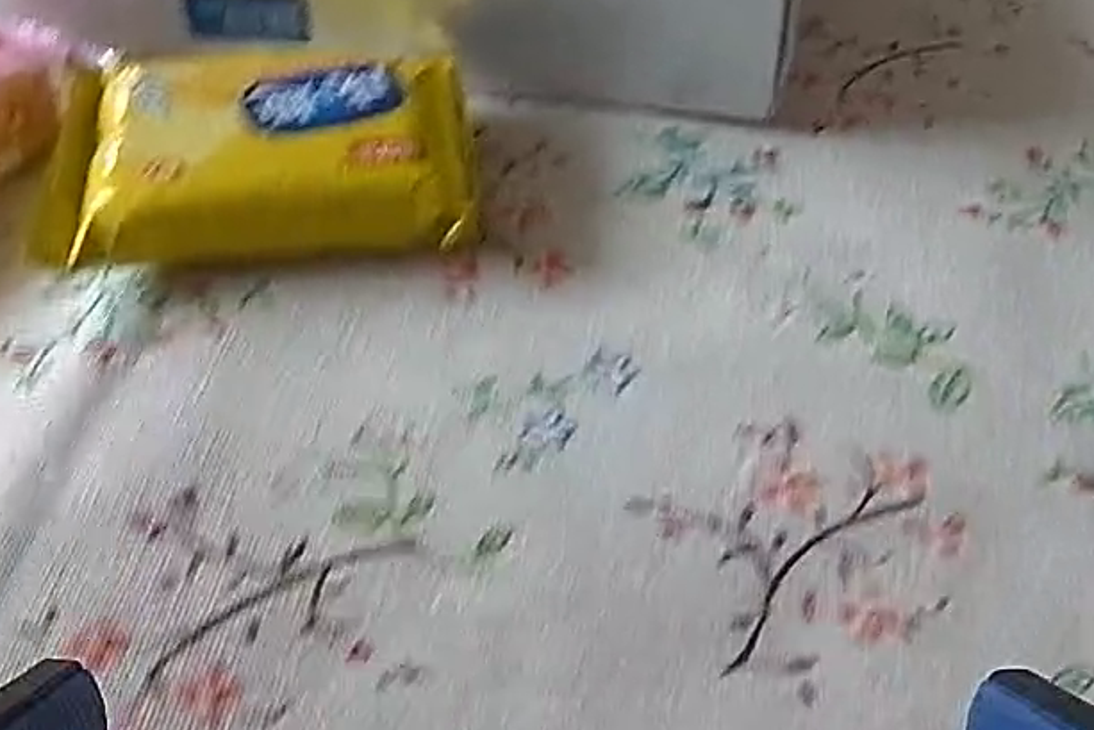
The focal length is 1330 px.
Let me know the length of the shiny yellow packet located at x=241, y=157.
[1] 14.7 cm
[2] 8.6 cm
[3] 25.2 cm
[2] 8.6 cm
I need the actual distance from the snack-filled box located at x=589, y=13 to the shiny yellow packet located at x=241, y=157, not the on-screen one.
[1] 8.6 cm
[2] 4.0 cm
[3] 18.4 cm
[1] 8.6 cm
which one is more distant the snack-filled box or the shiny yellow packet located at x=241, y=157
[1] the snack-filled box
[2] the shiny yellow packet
[1] the snack-filled box
